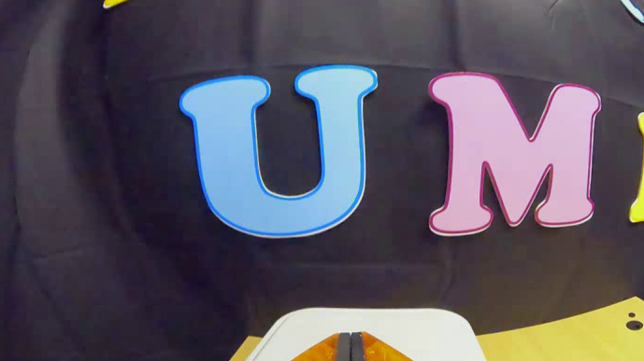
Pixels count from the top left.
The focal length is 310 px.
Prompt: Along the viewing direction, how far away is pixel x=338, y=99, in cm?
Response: 45.3

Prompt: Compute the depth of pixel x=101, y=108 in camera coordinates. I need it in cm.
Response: 49.8

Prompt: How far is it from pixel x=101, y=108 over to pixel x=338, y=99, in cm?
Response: 50.8

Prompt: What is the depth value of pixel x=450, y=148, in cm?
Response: 44.5

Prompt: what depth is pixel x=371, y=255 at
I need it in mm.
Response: 504

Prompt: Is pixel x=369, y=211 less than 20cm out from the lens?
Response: no

